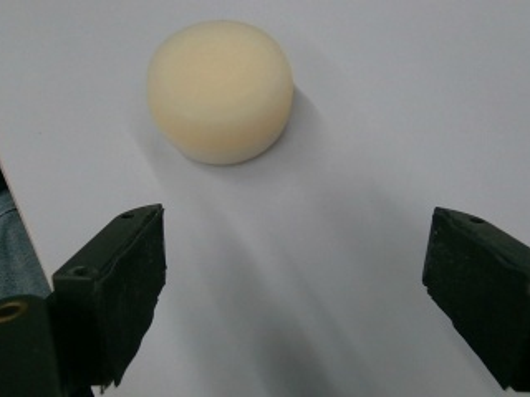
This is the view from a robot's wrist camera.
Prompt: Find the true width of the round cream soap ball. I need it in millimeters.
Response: 62

